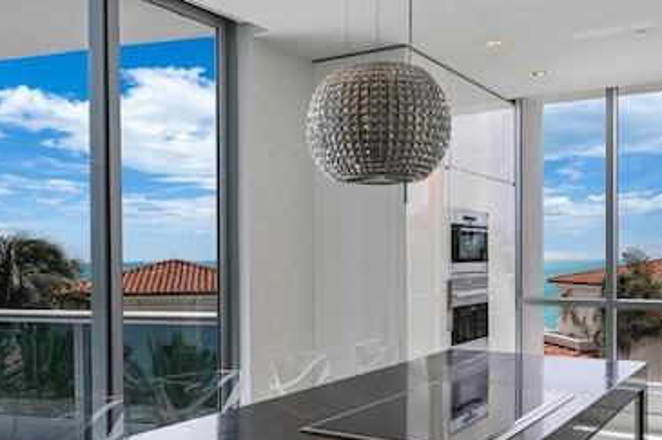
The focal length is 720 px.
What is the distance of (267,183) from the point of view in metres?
4.36

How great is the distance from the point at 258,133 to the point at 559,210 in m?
3.10

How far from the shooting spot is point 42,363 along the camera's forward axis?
3.15 m

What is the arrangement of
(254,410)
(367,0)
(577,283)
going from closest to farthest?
(254,410)
(367,0)
(577,283)

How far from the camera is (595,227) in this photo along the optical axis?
19.7 ft

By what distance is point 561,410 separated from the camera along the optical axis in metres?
2.03

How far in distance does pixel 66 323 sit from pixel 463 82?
10.6 feet

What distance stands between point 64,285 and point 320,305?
5.91 feet

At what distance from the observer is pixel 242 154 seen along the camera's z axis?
4.25 meters

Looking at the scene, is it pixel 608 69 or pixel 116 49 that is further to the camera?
pixel 608 69

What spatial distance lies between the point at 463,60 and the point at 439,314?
169cm

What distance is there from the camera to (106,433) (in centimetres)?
273

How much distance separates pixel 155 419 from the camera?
2.95 m

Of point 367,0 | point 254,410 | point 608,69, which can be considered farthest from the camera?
point 608,69

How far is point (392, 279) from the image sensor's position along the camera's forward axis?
14.3ft

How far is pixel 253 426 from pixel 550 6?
2.84 m

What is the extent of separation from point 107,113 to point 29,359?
3.97 feet

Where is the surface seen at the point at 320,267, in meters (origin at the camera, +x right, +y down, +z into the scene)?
(-0.07, 0.31, 4.67)

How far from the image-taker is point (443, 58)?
4.73m

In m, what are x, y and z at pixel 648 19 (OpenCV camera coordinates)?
(1.74, -1.10, 3.99)

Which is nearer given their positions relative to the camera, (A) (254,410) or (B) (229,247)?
(A) (254,410)

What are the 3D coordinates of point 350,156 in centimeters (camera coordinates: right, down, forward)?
(6, -18, 205)

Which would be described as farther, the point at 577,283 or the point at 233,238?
the point at 577,283
